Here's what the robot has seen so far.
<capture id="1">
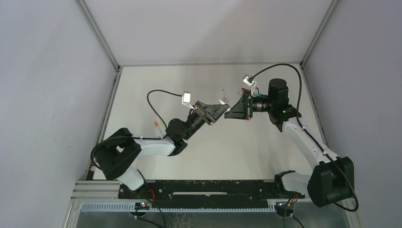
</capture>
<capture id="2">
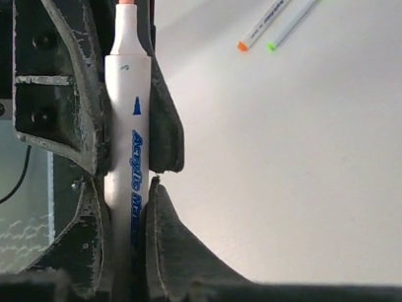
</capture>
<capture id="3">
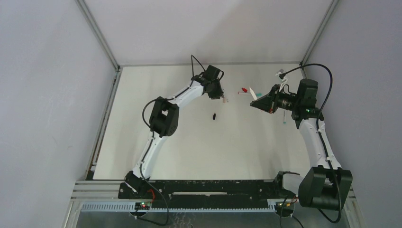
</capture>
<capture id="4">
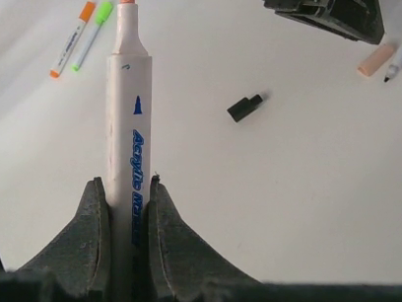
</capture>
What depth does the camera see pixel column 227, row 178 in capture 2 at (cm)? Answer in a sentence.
From where the picture was taken, pixel column 227, row 178 in capture 2 is about 44.4 cm away.

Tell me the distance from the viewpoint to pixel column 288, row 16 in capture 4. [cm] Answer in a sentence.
From the lens, pixel column 288, row 16 in capture 4 is about 35.9 cm away.

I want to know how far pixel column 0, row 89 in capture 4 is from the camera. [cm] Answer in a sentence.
Pixel column 0, row 89 in capture 4 has a depth from the camera of 60.9 cm.

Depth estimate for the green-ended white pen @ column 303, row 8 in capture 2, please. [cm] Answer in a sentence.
The camera sees the green-ended white pen @ column 303, row 8 in capture 2 at a depth of 47.7 cm.

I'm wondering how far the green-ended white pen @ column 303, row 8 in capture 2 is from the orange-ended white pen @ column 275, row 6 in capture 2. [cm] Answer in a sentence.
The distance of the orange-ended white pen @ column 275, row 6 in capture 2 from the green-ended white pen @ column 303, row 8 in capture 2 is about 3.5 cm.

